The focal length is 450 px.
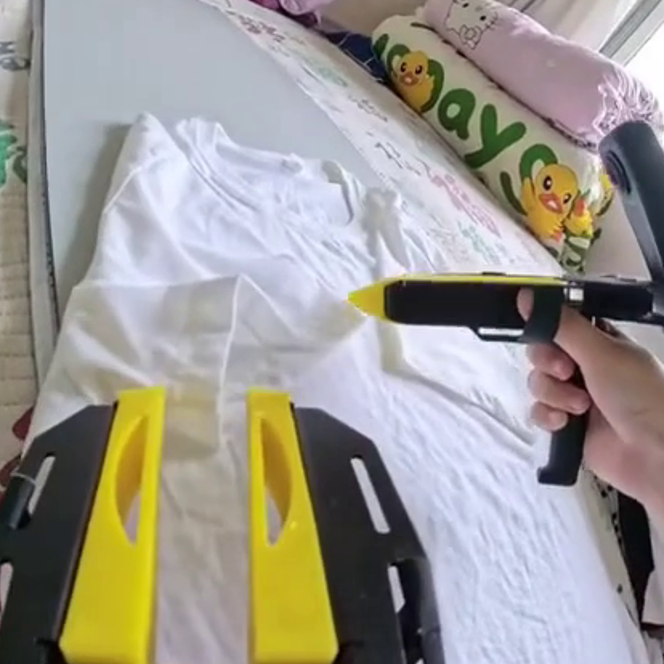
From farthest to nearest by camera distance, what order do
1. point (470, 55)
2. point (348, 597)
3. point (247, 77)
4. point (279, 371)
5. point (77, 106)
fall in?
point (470, 55) → point (247, 77) → point (77, 106) → point (279, 371) → point (348, 597)

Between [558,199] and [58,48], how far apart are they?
1656 mm

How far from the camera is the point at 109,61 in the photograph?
540 mm

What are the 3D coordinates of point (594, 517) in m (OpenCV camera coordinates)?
(0.403, 0.252, 0.592)

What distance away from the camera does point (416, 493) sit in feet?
1.17

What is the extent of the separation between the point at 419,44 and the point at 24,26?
5.836 ft

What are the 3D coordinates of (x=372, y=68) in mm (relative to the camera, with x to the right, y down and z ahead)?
(259, -1266, 2033)

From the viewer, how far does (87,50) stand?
0.53 metres

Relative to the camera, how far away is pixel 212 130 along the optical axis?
0.51 m

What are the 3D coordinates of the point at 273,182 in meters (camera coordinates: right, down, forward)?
(-0.065, -0.183, 0.534)

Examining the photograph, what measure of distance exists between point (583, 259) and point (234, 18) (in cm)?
174.7

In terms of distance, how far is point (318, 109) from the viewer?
914 millimetres

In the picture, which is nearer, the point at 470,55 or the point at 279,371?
the point at 279,371

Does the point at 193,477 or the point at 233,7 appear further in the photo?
the point at 233,7

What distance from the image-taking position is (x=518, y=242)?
4.626 ft

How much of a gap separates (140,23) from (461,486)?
3.201ft

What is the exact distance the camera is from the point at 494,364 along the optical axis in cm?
60.2

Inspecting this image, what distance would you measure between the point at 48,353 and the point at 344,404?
225mm

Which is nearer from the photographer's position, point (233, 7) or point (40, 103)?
point (40, 103)

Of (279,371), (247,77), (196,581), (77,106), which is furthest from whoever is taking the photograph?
(247,77)

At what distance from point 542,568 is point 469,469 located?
135 mm

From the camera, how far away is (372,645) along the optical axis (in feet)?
0.20

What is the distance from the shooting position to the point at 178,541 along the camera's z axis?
20.9 cm
